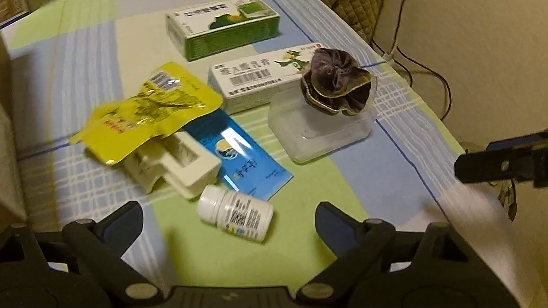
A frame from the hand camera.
How far is the dark scrunchie at <336, 86> from me, looking through this camera, in centimetres? Number only.
=> 21.7
How far is the blue sachet at <243, 165> from me, looking through this camera, in centimetres? Number only.
=> 23.0
How far is the checked tablecloth at <84, 10> from me, looking through this camera, in centimetres? Number only.
=> 35.9
How far is the yellow pouch at <147, 112> from me, looking through this camera, in centimetres? Number only.
=> 20.9
How far is the white pill bottle at <235, 213> from me, looking through this camera, in centimetres? Number only.
=> 18.5
What is the distance between the white pill bottle at <235, 213> and the checked tablecloth at <84, 10>, measured point to point, in centimetres? Number only.
=> 34.9
Estimate the physical length of the white pill bottle at <235, 213> from the picture. [centimetres] Number only.
=> 4.9
